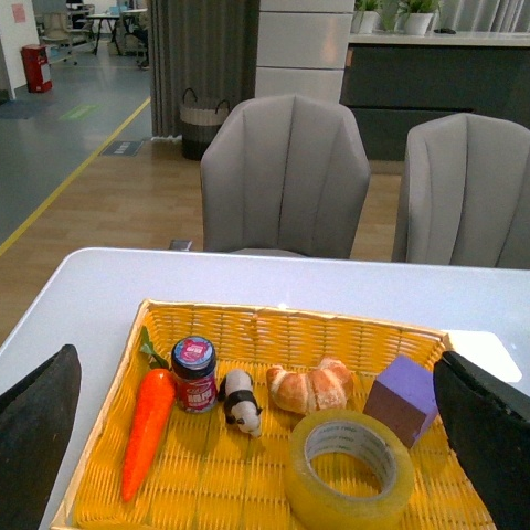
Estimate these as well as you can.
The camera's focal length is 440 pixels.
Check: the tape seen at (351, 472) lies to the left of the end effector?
No.
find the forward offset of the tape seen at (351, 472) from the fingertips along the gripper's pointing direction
0.200 metres forward.
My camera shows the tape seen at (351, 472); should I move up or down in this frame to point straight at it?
Down, toward the tape seen at (351, 472).
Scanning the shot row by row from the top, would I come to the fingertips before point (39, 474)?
Yes.
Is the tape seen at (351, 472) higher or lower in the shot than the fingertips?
In the shot, the tape seen at (351, 472) appears lower than the fingertips.
